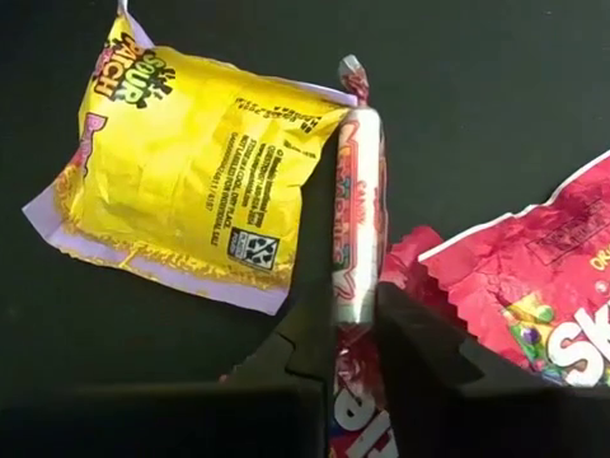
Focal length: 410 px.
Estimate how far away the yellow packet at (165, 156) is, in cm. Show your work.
Physical span ≈ 6.5 cm
Edges: (79, 120), (300, 213)
Span in pixels = √((300 - 79)² + (213 - 120)²) = 240 px
Distance from the camera = focal length · physical span / span in pixels = 410 · 6.5 / 240 = 11.1 cm
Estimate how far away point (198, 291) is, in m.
0.105
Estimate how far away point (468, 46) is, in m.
0.133
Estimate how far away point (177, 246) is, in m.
0.107
